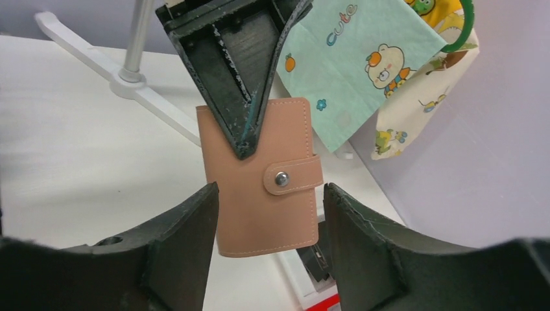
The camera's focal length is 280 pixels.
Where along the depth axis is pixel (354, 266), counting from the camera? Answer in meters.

0.092

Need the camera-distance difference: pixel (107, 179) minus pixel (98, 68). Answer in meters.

-0.094

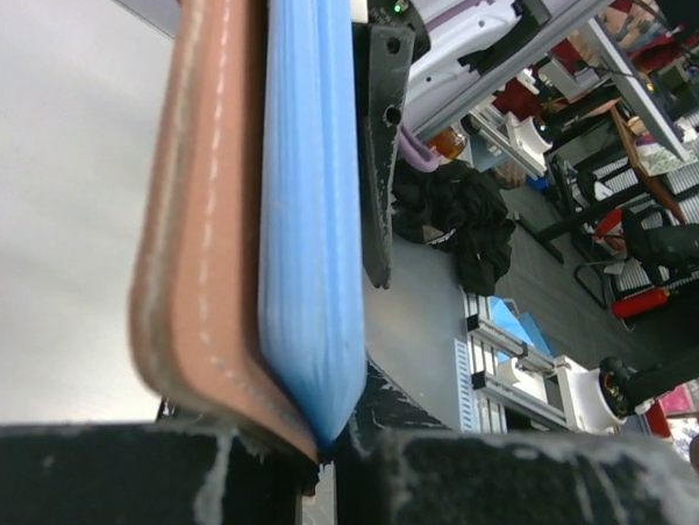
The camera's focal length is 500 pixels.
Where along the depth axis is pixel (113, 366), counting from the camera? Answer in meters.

0.475

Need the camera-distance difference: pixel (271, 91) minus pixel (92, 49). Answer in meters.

-0.543

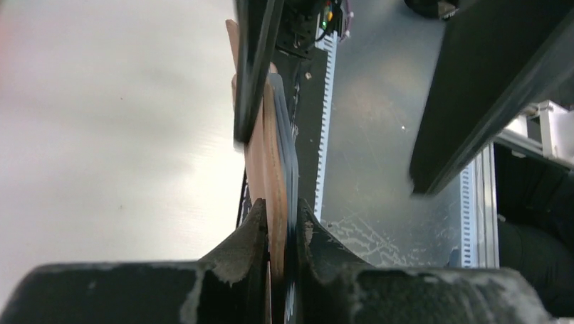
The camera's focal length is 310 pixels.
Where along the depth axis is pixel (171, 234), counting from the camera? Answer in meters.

0.379

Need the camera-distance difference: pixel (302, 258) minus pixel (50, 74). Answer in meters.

-0.271

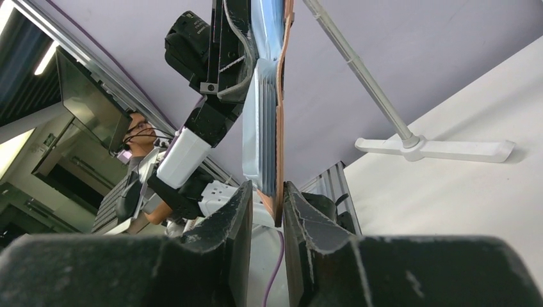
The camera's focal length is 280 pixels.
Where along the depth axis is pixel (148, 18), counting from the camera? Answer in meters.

0.660

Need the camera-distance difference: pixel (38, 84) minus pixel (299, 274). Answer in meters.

3.509

